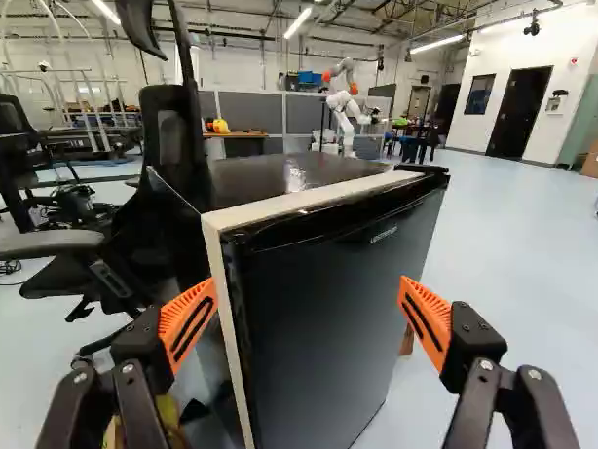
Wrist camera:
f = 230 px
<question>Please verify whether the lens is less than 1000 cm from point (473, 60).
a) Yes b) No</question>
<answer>a</answer>
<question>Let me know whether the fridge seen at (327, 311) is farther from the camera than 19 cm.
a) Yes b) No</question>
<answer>a</answer>
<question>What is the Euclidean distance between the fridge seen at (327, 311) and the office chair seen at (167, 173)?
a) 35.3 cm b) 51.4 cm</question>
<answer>a</answer>
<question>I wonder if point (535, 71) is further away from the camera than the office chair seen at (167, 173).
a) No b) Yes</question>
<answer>b</answer>
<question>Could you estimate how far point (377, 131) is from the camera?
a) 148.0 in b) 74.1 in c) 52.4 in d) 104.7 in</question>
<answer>a</answer>
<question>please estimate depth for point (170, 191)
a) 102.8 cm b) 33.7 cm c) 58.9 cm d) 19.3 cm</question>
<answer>b</answer>
